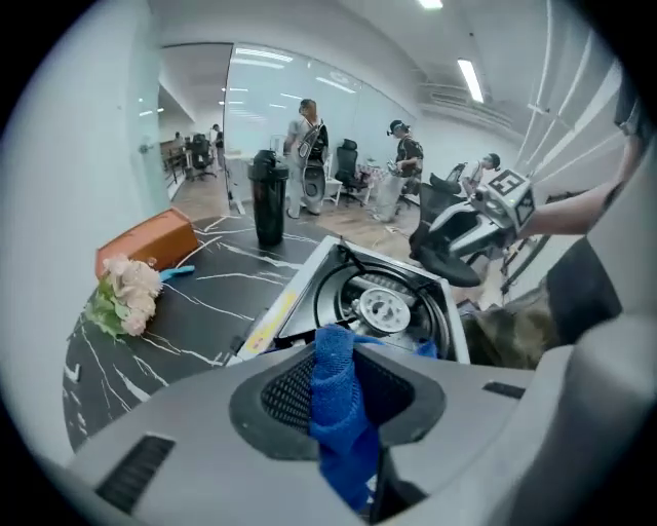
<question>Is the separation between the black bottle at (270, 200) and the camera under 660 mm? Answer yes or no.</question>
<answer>yes</answer>
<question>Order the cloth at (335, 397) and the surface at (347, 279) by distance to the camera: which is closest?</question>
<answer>the cloth at (335, 397)</answer>
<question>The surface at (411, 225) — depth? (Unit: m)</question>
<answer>2.66 m</answer>
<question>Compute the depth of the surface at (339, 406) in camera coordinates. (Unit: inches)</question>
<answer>3 in</answer>
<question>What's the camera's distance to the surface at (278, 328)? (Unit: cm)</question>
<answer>15 cm</answer>
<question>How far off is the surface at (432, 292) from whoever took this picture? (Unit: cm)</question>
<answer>22 cm</answer>
